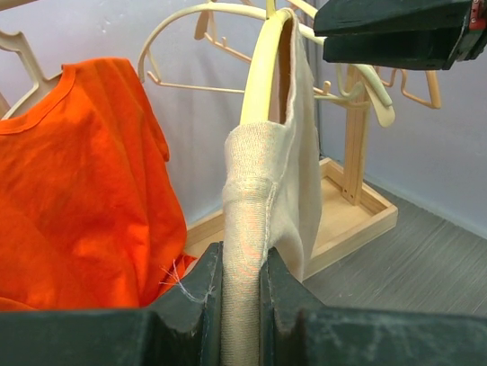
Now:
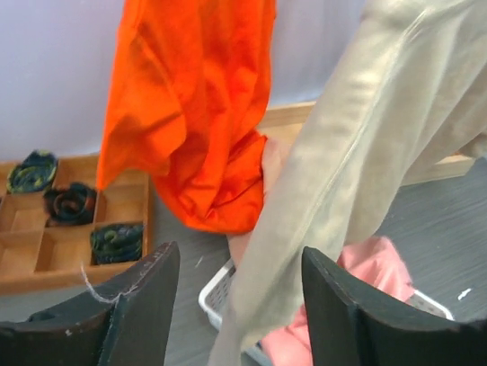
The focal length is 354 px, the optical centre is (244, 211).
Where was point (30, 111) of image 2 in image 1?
out of view
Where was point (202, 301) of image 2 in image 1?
out of view
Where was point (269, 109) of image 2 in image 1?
[194, 227]
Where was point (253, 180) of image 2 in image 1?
hidden
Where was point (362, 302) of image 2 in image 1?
on the gripper
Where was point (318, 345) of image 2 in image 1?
on the gripper
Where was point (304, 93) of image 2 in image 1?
hidden
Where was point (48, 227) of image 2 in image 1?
out of view
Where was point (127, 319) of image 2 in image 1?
on the gripper
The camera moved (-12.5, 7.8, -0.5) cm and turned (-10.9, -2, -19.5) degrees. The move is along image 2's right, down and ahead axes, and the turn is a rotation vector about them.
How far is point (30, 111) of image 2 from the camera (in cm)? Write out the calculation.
In image 1: out of view, so can't triangulate
Depth ≈ 65.5 cm
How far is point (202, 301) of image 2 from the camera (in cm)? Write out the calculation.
In image 1: out of view, so can't triangulate
Depth ≈ 47.8 cm
